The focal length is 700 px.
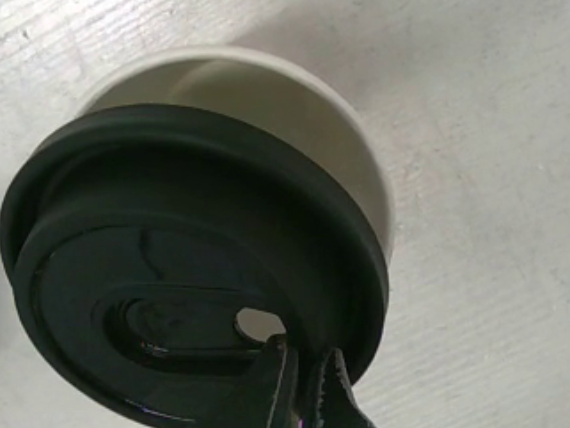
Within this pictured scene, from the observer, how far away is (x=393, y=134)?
25.9 centimetres

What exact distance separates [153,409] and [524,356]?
181 mm

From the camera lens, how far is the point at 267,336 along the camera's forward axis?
14.9 cm

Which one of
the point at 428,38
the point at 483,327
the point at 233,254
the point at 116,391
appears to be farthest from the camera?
the point at 483,327

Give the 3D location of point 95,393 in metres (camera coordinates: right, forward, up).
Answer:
(-0.046, 0.168, -0.043)

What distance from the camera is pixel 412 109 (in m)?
0.255

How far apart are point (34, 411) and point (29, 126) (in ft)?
0.417

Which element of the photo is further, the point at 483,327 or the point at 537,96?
the point at 483,327

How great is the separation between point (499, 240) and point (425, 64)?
0.247 ft

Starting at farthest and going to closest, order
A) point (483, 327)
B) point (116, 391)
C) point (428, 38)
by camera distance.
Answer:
point (483, 327), point (428, 38), point (116, 391)

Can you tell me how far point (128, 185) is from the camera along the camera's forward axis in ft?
0.431

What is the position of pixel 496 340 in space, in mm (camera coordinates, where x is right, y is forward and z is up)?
(90, 288, -53)

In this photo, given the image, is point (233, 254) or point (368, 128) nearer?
point (233, 254)

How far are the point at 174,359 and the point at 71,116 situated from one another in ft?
0.431

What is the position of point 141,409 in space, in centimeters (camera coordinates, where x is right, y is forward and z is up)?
(-3.5, 17.0, -4.8)

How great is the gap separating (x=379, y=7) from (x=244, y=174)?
13.3cm

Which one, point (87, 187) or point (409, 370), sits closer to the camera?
point (87, 187)

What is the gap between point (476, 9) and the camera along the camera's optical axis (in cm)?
24.3

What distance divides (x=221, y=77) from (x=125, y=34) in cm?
10.8

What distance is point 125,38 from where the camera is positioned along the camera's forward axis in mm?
251

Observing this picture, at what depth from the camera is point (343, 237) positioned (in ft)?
0.448

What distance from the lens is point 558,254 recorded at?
0.273 meters

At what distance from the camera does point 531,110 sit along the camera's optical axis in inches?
9.98
